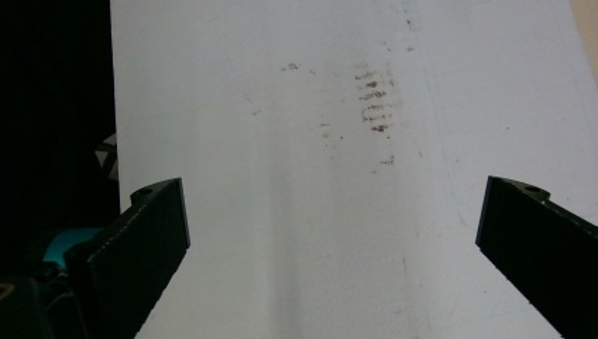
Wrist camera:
**Question:** Point <554, 182> is how far from the camera? (in cm) Answer in a sentence.
**Answer:** It's about 31.1 cm away.

**Question:** Which is nearer to us in this shot, point <423, 61> or point <337, 287>? Answer in a sentence.
**Answer:** Point <337, 287> is closest.

**Question:** Looking at this photo, what's the depth of point <430, 173>? (in cm) Answer in a sentence.
**Answer:** It's roughly 29.5 cm from the lens.

**Question:** How much distance separates the camera from point <409, 184>? (in cm) Answer in a sentence.
**Answer:** It's roughly 29.1 cm from the lens.

